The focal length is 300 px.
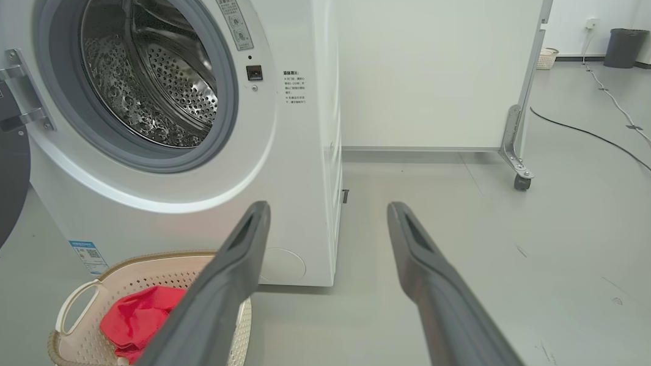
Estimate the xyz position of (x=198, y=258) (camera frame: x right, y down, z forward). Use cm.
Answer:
(-24.9, 14.9, 58.1)

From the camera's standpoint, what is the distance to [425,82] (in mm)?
994

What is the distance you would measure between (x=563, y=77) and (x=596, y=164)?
147.0 centimetres

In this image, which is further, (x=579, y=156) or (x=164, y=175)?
(x=579, y=156)

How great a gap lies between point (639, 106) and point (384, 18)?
1.704m

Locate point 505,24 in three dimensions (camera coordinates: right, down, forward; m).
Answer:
(0.524, -0.462, 0.877)

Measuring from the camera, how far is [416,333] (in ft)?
1.869

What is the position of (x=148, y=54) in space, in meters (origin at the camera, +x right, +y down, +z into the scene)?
(-0.455, -0.331, 0.751)

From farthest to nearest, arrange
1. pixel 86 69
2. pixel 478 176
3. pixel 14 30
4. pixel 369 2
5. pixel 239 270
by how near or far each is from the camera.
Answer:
pixel 478 176
pixel 369 2
pixel 86 69
pixel 14 30
pixel 239 270

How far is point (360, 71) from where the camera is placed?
997mm

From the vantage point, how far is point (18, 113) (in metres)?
0.446

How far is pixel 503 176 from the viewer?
1.067m

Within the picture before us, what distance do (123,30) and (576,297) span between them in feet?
3.846

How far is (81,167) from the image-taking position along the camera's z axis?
541 millimetres

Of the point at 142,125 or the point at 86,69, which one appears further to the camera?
the point at 142,125

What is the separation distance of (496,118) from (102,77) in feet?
3.753

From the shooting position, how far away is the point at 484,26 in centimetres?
88.6

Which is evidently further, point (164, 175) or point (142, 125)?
point (142, 125)

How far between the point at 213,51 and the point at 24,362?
0.696m

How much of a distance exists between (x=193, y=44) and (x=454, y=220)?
838mm

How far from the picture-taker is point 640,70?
90.15 inches

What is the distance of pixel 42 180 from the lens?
54.7 centimetres

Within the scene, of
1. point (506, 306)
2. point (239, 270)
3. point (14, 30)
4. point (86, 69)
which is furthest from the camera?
point (506, 306)
